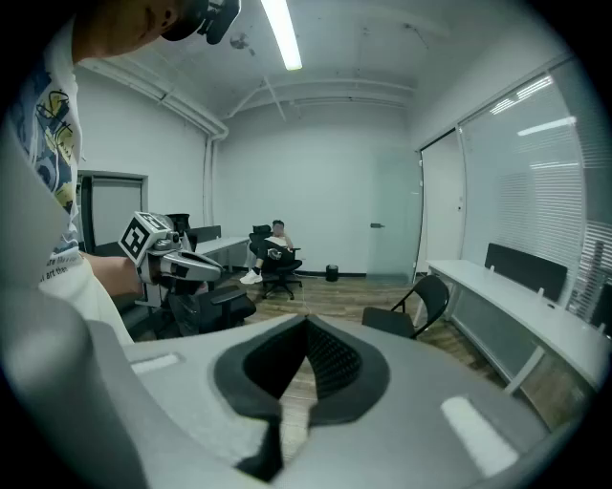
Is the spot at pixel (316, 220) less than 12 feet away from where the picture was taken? yes
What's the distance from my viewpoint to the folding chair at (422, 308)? 3.9 feet
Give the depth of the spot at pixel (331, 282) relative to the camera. 8.2 feet
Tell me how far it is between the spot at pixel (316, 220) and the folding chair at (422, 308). 6.5 feet
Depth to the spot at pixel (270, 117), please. 7.4 feet
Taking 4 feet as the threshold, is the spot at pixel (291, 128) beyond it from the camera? yes
